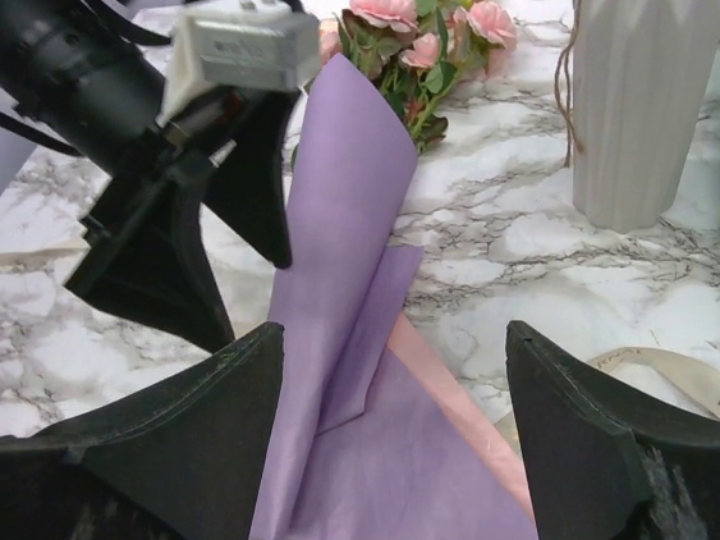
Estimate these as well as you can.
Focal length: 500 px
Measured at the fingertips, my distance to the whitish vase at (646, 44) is 22.1 cm.
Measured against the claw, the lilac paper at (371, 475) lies left.
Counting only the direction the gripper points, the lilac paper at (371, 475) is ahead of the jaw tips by 4.0 cm.
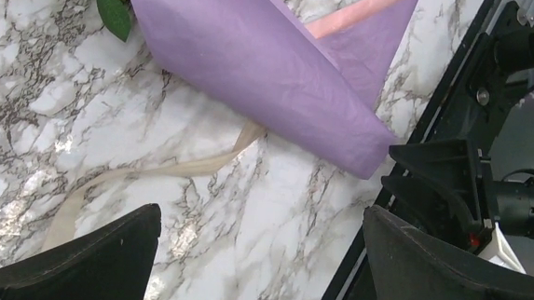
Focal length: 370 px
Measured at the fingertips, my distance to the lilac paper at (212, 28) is 20.2 cm.
